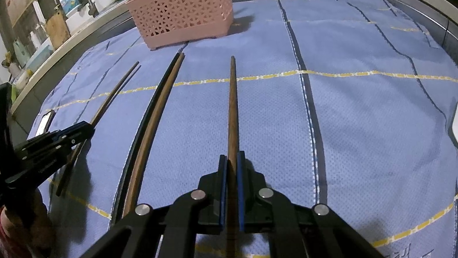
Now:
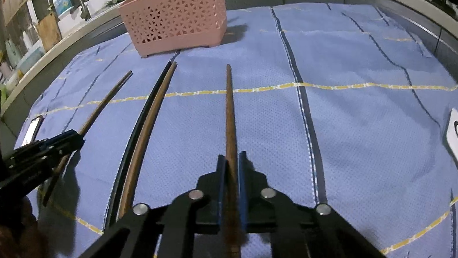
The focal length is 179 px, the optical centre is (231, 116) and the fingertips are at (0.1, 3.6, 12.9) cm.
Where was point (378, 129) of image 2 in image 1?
[381, 116]
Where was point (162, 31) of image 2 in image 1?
[169, 23]
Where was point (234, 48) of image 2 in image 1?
[241, 38]
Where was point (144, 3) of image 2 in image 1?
out of view
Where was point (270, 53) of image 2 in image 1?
[275, 42]
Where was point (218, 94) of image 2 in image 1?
[223, 82]
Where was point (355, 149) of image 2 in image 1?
[356, 134]
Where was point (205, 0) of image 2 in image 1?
out of view
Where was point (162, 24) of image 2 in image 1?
[169, 18]
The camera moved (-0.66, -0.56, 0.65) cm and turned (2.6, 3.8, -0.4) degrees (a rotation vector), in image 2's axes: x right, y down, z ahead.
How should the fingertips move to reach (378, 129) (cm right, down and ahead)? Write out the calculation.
In image 1: (381, 116)
Lens distortion: large, but it has little effect on this depth
Without the rotation = (381, 116) rotated by (-2.6, -3.8, 0.4) degrees = (362, 125)
Disparity in x = 362 - 378 = -16 px
Pixels from centre = 362 - 231 = 131 px
Depth = (focal length * move right - pixels from centre * move ahead) / disparity = (179 * (-0.66) - 131 * 0.65) / (-16) = (-118.14 - 85.15) / (-16) = -203.29 / (-16) = 12.7 cm
Right of the camera ~ 13.9 cm
Down from the camera ~ 1.3 cm
From the fingertips = (right, down, depth) - fingertips = (13.9, 1.3, 12.7) - (0.1, 3.6, 12.9) = (13.8, -2.3, -0.2) cm
Between the fingers? no
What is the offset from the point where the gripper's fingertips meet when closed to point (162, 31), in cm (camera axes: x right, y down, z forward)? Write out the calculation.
In image 1: (169, 23)
Lens distortion: too large to triangulate
Estimated depth ~ 23.6 cm
Right of the camera ~ -10.6 cm
Down from the camera ~ -13.0 cm
From the fingertips = (right, down, depth) - fingertips = (-10.6, -13.0, 23.6) - (0.1, 3.6, 12.9) = (-10.7, -16.6, 10.7) cm
Between the fingers? no
